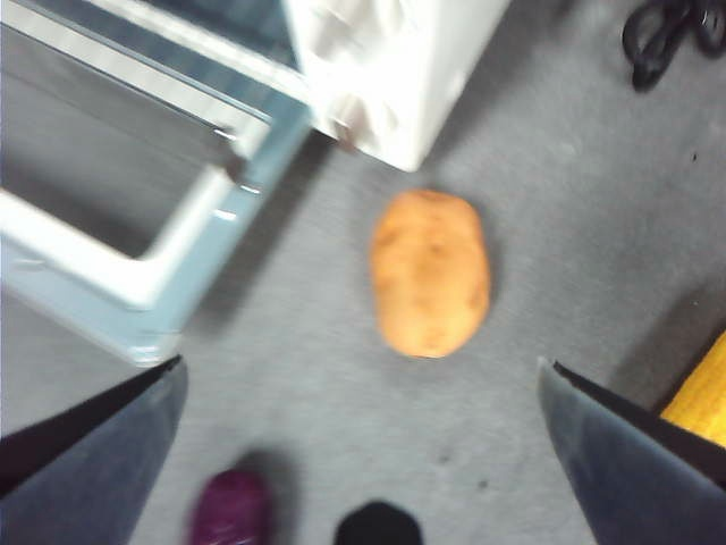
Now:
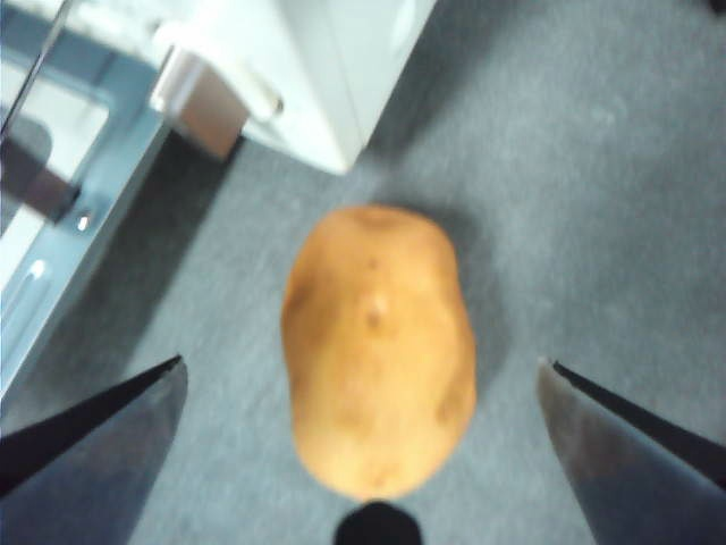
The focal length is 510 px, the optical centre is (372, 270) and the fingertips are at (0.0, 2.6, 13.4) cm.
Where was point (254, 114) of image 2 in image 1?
[373, 132]
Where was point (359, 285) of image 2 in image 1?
[428, 229]
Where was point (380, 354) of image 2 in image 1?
[438, 267]
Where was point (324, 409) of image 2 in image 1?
[404, 298]
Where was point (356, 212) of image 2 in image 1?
[419, 193]
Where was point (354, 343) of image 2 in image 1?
[424, 261]
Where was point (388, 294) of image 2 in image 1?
[444, 235]
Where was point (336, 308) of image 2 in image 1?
[415, 241]
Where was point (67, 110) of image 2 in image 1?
[244, 122]
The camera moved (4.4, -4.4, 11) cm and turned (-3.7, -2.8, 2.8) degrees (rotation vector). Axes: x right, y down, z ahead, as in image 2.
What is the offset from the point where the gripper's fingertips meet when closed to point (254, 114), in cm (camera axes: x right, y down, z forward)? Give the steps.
In image 1: (373, 132)
Lens distortion: small
Corrected for the turn = (373, 132) rotated by (3.7, 2.8, -2.8) degrees = (391, 95)
Shift in x = 391 − 254 = 137 px
Pixels from centre = 391 − 372 = 19 px
Depth = (focal length × move right − pixels from centre × move ahead) / shift = (510 × 4.4 − 19 × 11) / 137 = (2244 − 209) / 137 = 2035 / 137 = 14.9 cm
Right of the camera = (x − centre x) × depth / focal length = (254 − 372) × 14.9 / 510 = -3.4 cm
Down from the camera = (y − centre y) × depth / focal length = (114 − 270) × 14.9 / 510 = -4.6 cm
From the fingertips = (right, down, depth) − fingertips = (-3.4, -4.6, 14.9) − (0.0, 2.6, 13.4) = (-3.4, -7.2, 1.5) cm
Between the fingers? no
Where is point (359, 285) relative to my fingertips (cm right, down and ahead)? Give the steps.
In image 1: (428, 229)
Lens distortion: small
Corrected for the turn = (428, 229) rotated by (3.7, 2.8, -2.8) degrees = (451, 192)
Shift in y = 192 − 285 = -93 px
Pixels from centre = 192 − 270 = -78 px
Depth = (focal length × move down − pixels from centre × move ahead) / shift = (510 × (-4.4) − (-78) × 11) / (-93) = (-2244 − (-858)) / (-93) = -1386 / (-93) = 14.9 cm
Right of the camera = (x − centre x) × depth / focal length = (359 − 372) × 14.9 / 510 = -0.4 cm
Down from the camera = (y − centre y) × depth / focal length = (285 − 270) × 14.9 / 510 = 0.4 cm
From the fingertips = (right, down, depth) − fingertips = (-0.4, 0.4, 14.9) − (0.0, 2.6, 13.4) = (-0.4, -2.2, 1.5) cm
Between the fingers? no
